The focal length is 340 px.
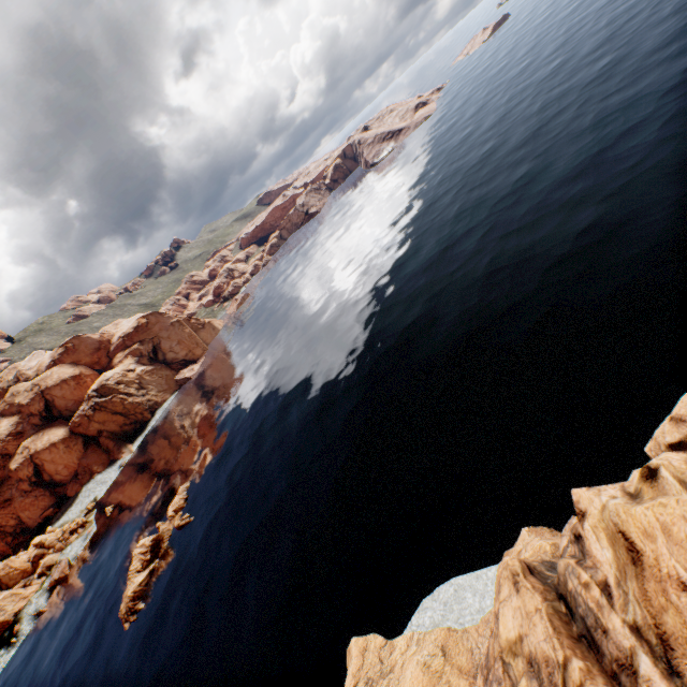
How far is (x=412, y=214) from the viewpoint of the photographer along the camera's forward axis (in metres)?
67.8

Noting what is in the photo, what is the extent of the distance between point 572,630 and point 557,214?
40.7 meters

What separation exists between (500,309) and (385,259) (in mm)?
31055

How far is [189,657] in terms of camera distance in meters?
30.0

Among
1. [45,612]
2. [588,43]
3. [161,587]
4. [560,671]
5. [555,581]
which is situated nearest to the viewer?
[560,671]

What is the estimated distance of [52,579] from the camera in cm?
5816

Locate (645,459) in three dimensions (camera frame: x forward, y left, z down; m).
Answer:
(18.64, -16.40, 6.32)

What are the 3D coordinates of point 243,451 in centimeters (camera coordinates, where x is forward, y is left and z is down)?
(4838, 1413, 1519)

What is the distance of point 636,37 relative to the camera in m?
55.3

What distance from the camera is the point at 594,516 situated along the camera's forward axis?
344 inches

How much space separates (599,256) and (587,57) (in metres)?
59.9

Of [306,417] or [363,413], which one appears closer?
[363,413]

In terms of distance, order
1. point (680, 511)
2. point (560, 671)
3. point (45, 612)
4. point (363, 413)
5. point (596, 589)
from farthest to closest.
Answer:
point (45, 612) → point (363, 413) → point (596, 589) → point (560, 671) → point (680, 511)

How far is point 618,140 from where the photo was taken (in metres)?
39.8

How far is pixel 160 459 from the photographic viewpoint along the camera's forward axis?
223 ft

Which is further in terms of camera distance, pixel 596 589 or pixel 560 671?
pixel 596 589

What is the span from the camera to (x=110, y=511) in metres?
66.3

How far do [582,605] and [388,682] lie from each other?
1444 cm

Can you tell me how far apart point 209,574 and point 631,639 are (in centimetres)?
3924

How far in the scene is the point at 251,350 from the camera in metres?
76.6

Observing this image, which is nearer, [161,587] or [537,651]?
[537,651]

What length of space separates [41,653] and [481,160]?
103 m

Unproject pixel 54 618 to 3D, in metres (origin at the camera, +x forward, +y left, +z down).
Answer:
(51.84, 43.66, 41.56)
